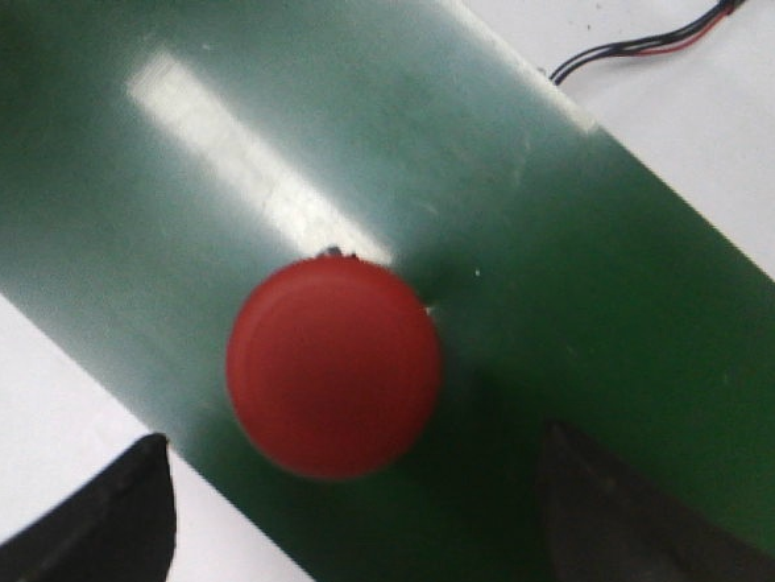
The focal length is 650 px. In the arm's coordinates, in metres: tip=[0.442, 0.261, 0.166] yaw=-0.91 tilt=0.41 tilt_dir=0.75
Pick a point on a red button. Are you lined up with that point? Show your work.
Red button: at (334, 355)
Where the gripper would land: (370, 471)
Gap right in the image: about -0.006 m
Gap up in the image: about 0.021 m
Image right, in the arm's axes = (cos(yaw), sin(yaw)) = (cos(-0.91), sin(-0.91)) = (0.614, -0.790)
Image up, in the arm's axes = (-sin(yaw), cos(yaw)) = (0.790, 0.614)
Move = gap right * image right + gap up * image up = -0.006 * (0.614, -0.790) + 0.021 * (0.790, 0.614) = (0.013, 0.018) m
Goal = tip + move = (0.442, 0.261) + (0.013, 0.018) = (0.455, 0.279) m
Distance to move = sqrt(0.013^2 + 0.018^2) = 0.022 m
Lined up (within 0.02 m)? 0.022 >= 0.02, so no
